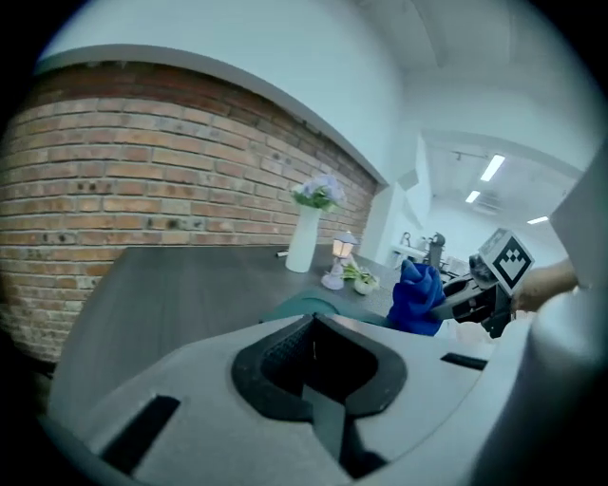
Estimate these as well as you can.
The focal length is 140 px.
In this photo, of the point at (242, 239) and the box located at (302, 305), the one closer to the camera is the box located at (302, 305).
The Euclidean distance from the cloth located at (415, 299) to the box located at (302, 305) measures 18.5 cm.
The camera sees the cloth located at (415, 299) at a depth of 18.2 cm.
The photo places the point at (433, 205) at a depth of 388.4 cm.
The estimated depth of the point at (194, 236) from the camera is 48.4 cm.
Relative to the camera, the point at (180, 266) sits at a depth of 34.3 cm.
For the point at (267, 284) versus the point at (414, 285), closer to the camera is the point at (414, 285).
